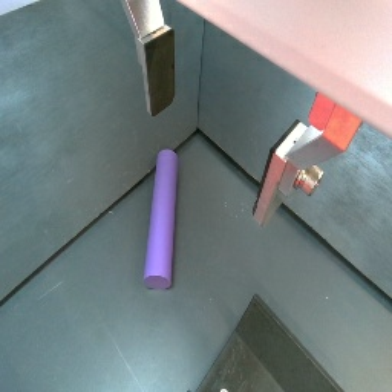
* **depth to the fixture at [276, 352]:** 240 mm
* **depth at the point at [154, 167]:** 378 mm
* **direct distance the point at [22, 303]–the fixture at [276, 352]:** 293 mm
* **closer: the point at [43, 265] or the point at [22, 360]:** the point at [22, 360]
